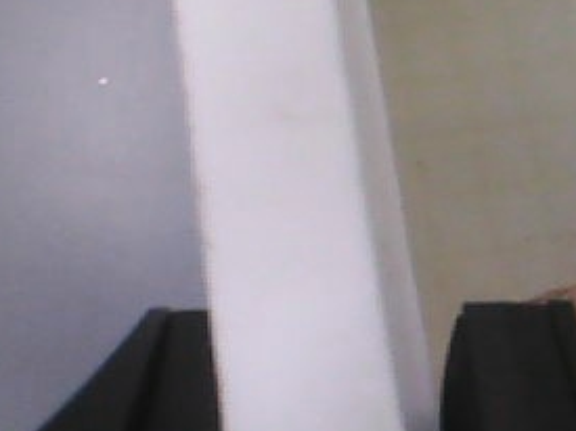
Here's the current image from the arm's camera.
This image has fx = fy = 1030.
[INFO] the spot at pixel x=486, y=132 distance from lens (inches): 12.7
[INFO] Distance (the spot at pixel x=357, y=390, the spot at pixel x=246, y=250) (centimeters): 1.6
